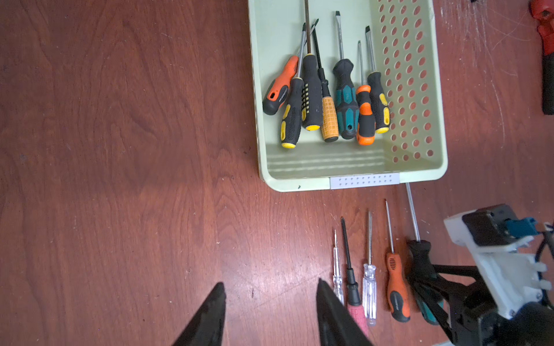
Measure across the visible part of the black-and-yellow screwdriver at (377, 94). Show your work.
Physical size: about 16.2 cm
Edges: (365, 27), (384, 132)
Size in pixels = sqrt((384 - 365)^2 + (132 - 27)^2) = 107 px
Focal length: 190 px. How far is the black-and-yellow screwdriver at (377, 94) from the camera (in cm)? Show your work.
Depth = focal length * physical size / size in pixels = 190 * 16.2 / 107 = 28.8 cm
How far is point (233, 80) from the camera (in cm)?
26.0
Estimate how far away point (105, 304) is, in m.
0.216
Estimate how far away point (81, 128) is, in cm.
22.3
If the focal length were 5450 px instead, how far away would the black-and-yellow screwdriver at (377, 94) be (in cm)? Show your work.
Depth = focal length * physical size / size in pixels = 5450 * 16.2 / 107 = 825.1 cm
